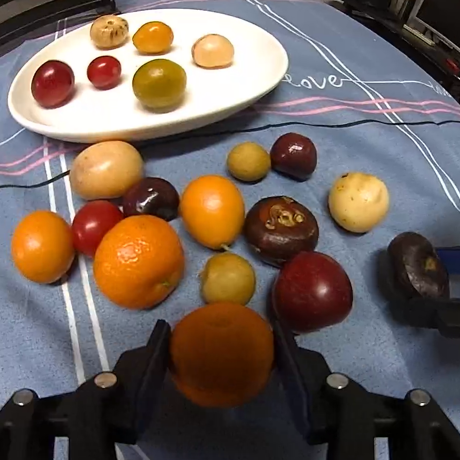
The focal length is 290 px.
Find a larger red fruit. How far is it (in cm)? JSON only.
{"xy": [312, 292], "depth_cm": 11.9}
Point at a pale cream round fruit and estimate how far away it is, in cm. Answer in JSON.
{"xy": [359, 197], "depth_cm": 14.8}
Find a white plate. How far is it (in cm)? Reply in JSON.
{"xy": [94, 115], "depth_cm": 19.3}
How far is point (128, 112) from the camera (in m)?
0.196
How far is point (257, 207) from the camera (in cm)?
15.4
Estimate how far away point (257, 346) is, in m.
0.103
